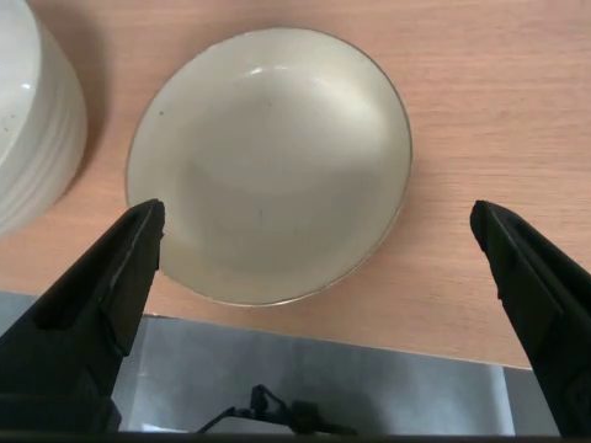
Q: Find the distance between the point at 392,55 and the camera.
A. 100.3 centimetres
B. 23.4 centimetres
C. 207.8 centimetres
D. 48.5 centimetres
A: B. 23.4 centimetres
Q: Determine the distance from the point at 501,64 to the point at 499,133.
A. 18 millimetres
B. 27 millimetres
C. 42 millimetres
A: C. 42 millimetres
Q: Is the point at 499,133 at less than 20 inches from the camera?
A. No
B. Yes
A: B. Yes
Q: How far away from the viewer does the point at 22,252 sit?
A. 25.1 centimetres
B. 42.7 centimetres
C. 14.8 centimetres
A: A. 25.1 centimetres
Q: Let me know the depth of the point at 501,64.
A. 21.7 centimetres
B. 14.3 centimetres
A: A. 21.7 centimetres
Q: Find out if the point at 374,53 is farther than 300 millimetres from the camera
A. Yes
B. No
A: B. No
